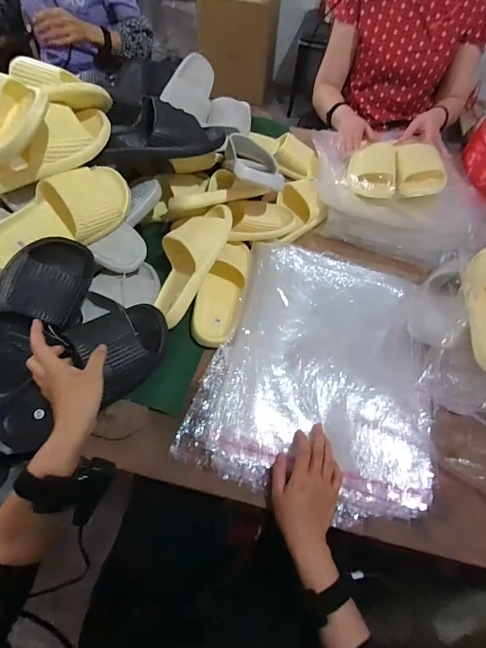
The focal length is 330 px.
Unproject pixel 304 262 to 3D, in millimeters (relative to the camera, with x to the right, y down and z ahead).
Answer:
(115, -115, 616)

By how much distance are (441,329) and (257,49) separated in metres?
1.942

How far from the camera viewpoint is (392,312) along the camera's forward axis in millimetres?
567

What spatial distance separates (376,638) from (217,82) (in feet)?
7.693

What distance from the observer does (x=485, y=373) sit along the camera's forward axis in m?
0.472

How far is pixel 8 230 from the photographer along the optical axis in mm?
493

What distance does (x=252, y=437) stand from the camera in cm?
48.9

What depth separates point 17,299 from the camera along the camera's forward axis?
0.455 m

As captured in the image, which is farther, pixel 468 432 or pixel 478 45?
pixel 478 45

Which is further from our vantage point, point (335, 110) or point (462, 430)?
point (335, 110)

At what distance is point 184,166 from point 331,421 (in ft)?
1.850

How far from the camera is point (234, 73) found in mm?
1825

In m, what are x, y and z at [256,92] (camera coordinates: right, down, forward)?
(0.080, -1.333, 1.904)

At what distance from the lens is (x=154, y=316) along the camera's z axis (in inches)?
20.78

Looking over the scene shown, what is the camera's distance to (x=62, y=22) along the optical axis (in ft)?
2.728

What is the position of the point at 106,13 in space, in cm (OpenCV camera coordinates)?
(-40.4, -91.9, 98.1)

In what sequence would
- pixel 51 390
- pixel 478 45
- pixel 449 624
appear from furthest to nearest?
pixel 478 45, pixel 449 624, pixel 51 390

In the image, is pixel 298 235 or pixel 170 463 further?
pixel 298 235

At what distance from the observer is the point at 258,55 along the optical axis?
5.866ft

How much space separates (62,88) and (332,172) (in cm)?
53.7

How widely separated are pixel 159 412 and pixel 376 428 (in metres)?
0.333

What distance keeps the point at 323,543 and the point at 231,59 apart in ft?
7.222

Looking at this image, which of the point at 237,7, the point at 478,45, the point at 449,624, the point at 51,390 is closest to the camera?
the point at 51,390
